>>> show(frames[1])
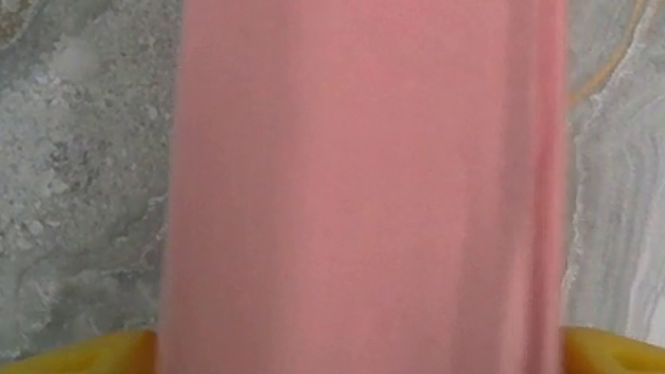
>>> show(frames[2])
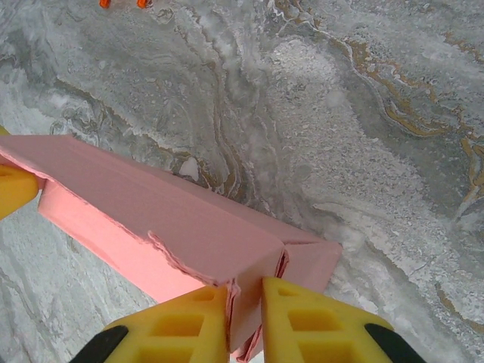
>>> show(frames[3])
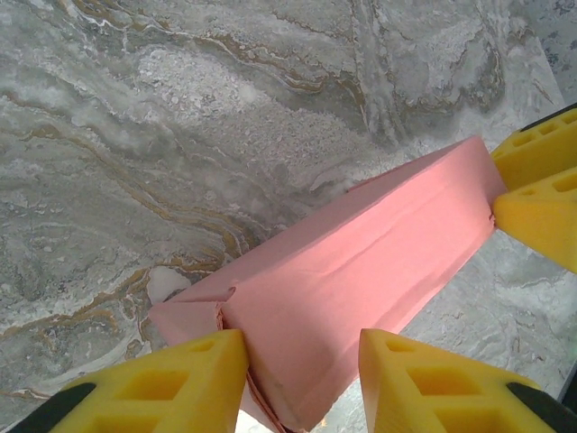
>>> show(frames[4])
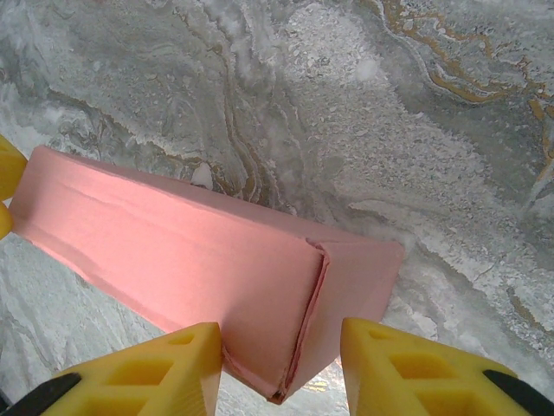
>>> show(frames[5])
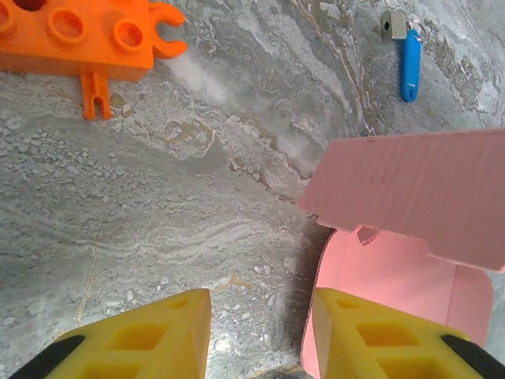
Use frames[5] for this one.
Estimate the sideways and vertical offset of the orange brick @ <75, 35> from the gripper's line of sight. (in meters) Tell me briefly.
Just 0.053 metres to the left and 0.074 metres up.

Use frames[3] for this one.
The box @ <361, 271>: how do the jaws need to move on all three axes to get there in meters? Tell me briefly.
Shift 0.020 metres to the right, 0.007 metres up and 0.027 metres forward.

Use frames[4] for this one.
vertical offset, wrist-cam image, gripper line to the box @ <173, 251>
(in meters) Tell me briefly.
I'd say 0.015 metres up.

